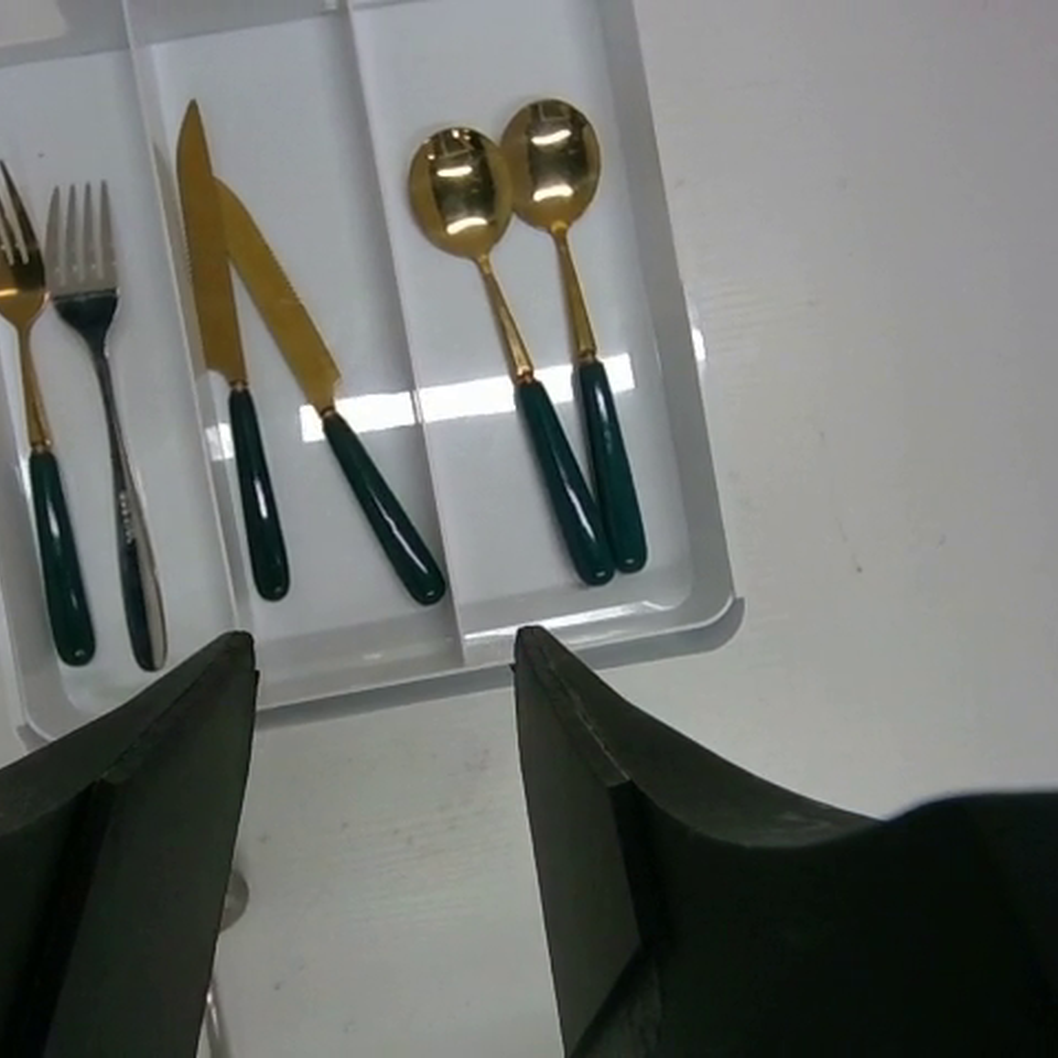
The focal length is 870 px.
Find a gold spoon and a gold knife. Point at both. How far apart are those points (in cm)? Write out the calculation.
Gold spoon: pixel (549, 142), depth: about 33.0 cm
Gold knife: pixel (270, 287), depth: about 33.9 cm
Gap across the image: about 12.0 cm
Depth gap = 33.9 - 33.0 = 0.9 cm
Distance = sqrt(gap across the image^2 + depth gap^2) = sqrt(12.0^2 + 0.9^2) = 12.0 cm
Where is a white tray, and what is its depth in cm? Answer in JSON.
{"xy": [318, 98], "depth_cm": 34.2}
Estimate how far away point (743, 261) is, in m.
0.35
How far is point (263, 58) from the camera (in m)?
0.34
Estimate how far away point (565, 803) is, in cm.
9.4
